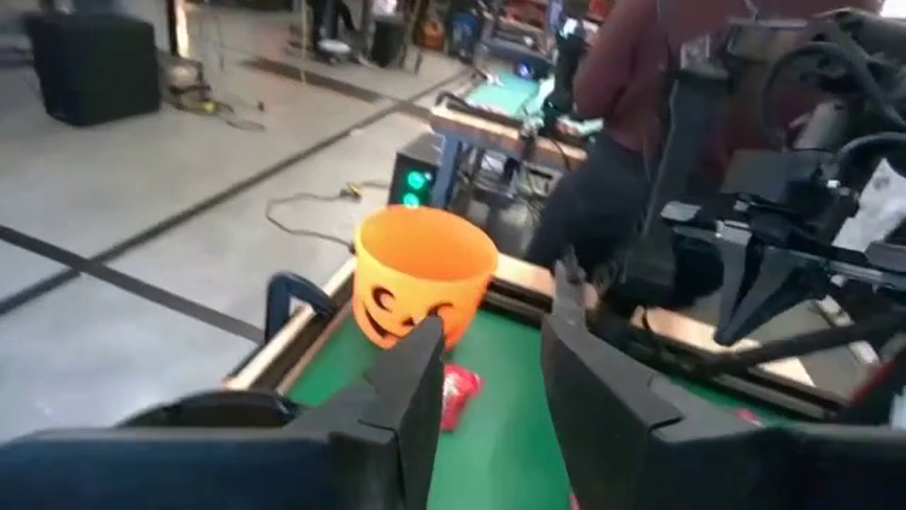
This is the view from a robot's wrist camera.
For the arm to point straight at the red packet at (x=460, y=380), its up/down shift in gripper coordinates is 0.247 m down.
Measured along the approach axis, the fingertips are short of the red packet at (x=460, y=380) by 0.339 m.
